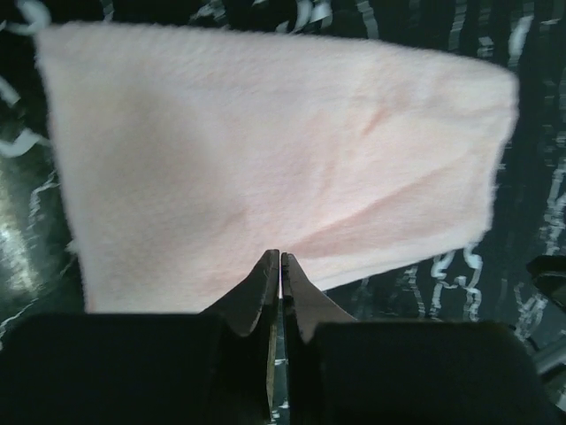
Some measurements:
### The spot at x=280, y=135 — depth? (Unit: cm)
Approx. 18.0 cm

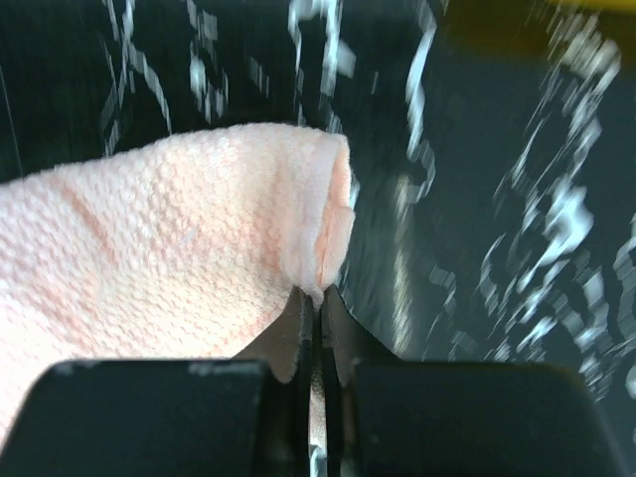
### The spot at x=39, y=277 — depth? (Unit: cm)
Approx. 14.3 cm

